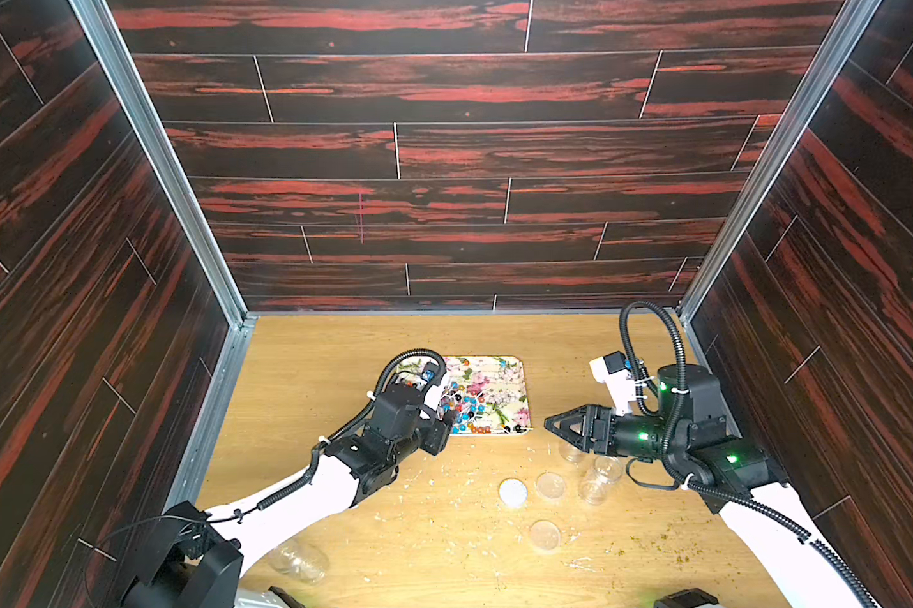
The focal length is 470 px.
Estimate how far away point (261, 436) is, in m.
0.999
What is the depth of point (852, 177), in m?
0.752
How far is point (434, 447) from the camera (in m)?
0.761
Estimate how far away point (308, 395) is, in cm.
107.0
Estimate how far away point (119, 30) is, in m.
0.762
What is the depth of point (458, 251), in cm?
108.4
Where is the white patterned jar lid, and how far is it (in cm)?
(513, 494), 90.7 cm
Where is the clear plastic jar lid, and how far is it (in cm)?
(550, 486), 92.6 cm
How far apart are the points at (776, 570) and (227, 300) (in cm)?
118.9
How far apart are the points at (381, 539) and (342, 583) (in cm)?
9.8
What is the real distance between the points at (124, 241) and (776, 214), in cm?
123.1
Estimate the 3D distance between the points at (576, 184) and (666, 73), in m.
0.231
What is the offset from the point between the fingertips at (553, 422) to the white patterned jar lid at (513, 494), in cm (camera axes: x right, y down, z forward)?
-3.1, 16.5, 18.7
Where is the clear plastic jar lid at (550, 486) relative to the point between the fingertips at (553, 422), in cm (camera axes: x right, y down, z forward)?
4.5, 15.6, 20.6
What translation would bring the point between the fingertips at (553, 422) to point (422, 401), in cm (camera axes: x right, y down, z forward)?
-19.9, -3.7, -6.5
